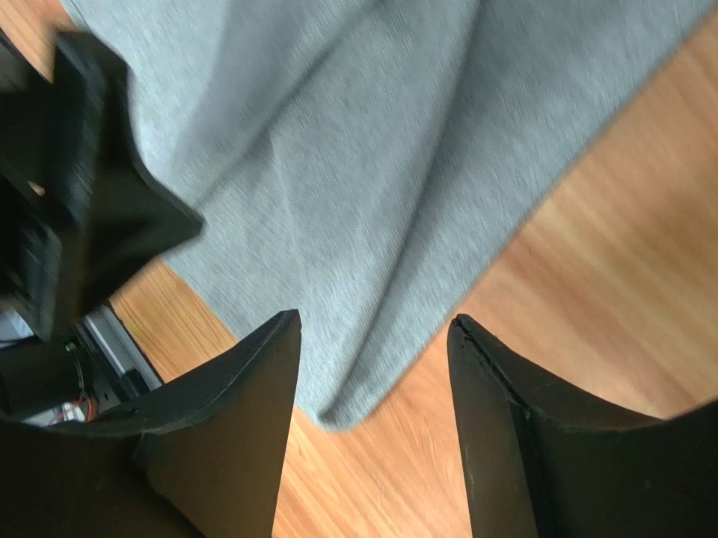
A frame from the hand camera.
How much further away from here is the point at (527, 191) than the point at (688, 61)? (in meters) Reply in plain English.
The gap is 0.036 meters.

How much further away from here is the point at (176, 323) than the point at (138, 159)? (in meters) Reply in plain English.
The gap is 0.181 meters.

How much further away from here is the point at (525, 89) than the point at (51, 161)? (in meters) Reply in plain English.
The gap is 0.032 meters.

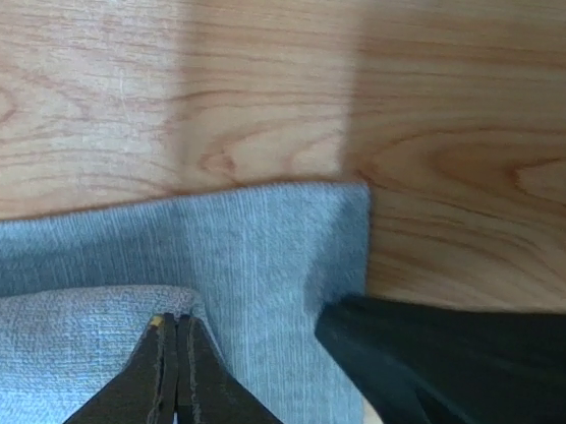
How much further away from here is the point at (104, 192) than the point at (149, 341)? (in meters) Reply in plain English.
The gap is 0.047 meters.

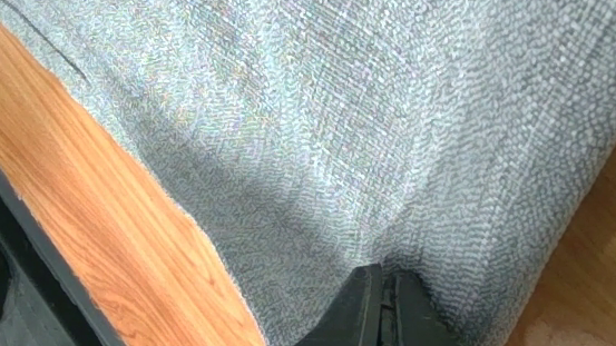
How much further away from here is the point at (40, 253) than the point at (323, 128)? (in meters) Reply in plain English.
The gap is 0.179 meters.

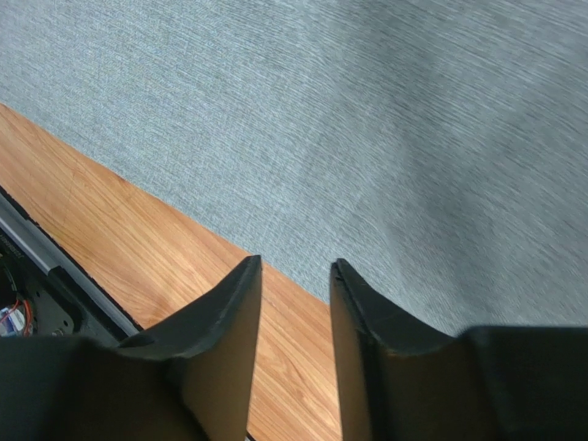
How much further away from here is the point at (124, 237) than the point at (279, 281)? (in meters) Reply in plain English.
The gap is 0.061 meters.

